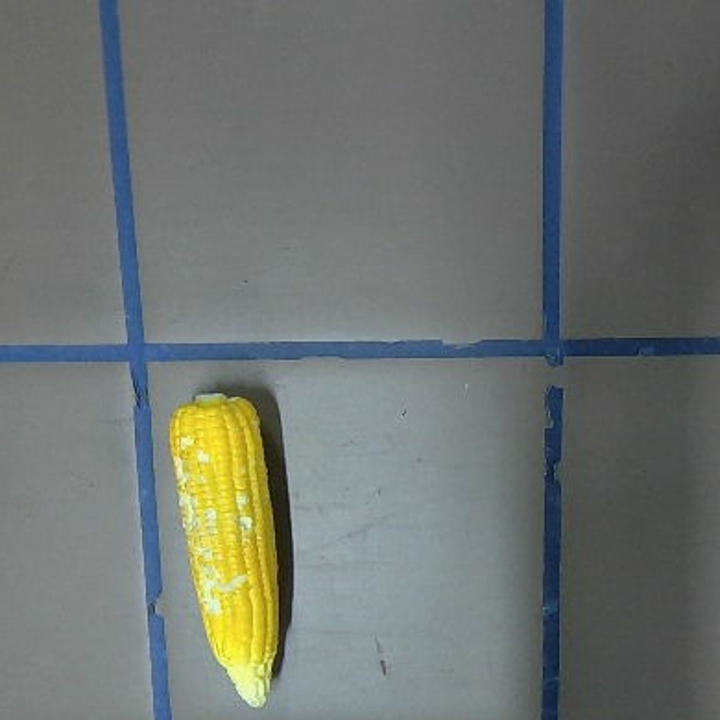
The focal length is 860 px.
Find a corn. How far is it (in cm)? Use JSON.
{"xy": [220, 466], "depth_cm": 45.6}
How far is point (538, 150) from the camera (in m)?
0.467
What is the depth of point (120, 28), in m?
0.459
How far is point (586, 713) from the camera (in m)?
0.526
